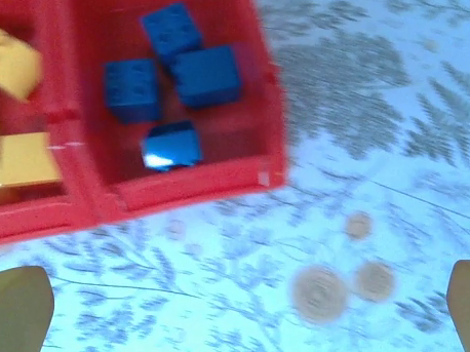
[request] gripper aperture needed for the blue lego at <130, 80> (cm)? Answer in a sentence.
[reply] The span of the blue lego at <130, 80> from edge to edge is 3.4 cm.
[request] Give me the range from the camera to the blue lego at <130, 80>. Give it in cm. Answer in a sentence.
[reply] The blue lego at <130, 80> has a depth from the camera of 26.7 cm.
